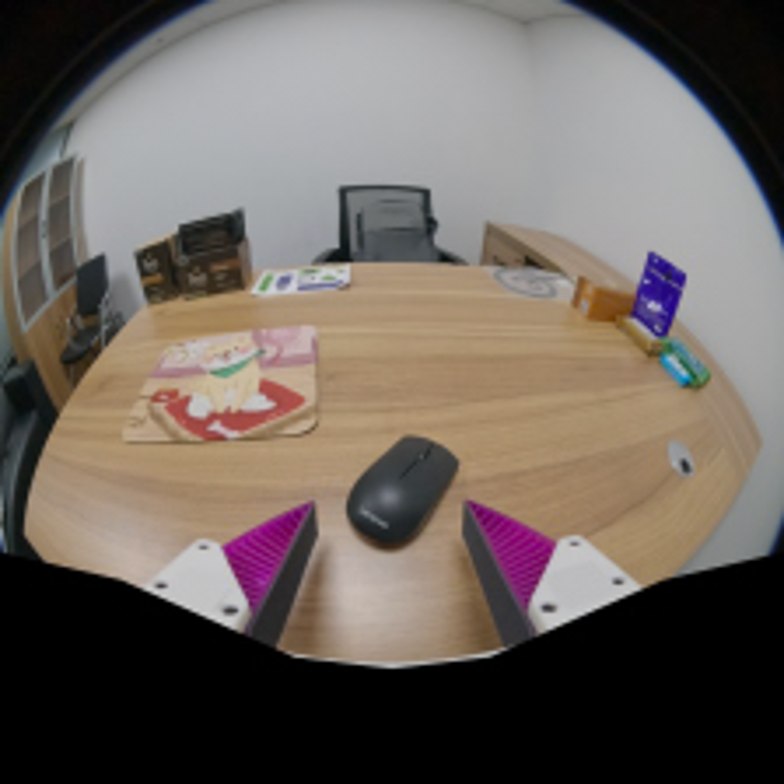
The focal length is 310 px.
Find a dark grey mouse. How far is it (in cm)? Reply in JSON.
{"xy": [397, 495], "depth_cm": 21.2}
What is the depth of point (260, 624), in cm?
6.4
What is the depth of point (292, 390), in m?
0.331
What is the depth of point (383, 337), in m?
0.422
